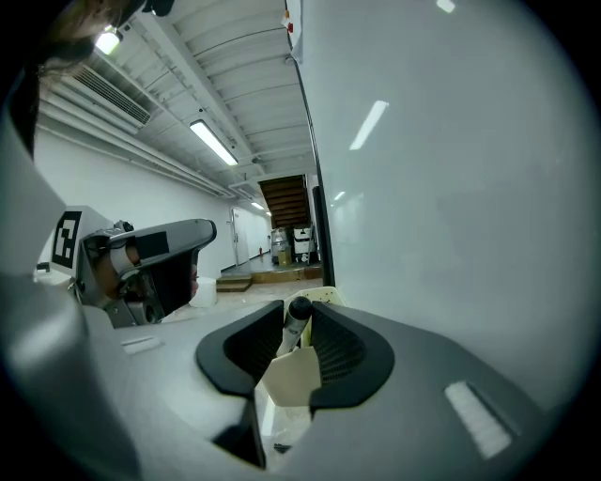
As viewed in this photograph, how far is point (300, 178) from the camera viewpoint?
370.4cm

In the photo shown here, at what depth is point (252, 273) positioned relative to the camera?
10.421 feet

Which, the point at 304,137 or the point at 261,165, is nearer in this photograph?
the point at 304,137

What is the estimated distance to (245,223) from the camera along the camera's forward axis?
4325 mm

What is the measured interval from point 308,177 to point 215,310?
11.791 ft

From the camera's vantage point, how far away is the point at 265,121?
1.73m

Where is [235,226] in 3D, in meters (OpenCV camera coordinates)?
(-2.009, -0.306, 4.064)

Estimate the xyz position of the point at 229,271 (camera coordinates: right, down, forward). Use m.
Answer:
(-1.925, 0.917, 3.506)

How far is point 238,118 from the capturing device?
1.56m

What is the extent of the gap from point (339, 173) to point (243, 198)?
428.4 centimetres

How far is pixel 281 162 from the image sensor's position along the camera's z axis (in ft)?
9.97

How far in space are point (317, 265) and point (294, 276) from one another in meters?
0.60

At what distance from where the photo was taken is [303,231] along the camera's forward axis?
378.0cm

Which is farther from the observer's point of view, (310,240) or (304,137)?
(310,240)

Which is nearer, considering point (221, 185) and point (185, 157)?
point (185, 157)

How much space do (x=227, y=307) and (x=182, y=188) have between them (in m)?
2.50

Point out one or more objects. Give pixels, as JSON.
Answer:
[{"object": "cream holder", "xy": [289, 379]}, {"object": "marker", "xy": [292, 337]}]

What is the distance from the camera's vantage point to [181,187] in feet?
7.46
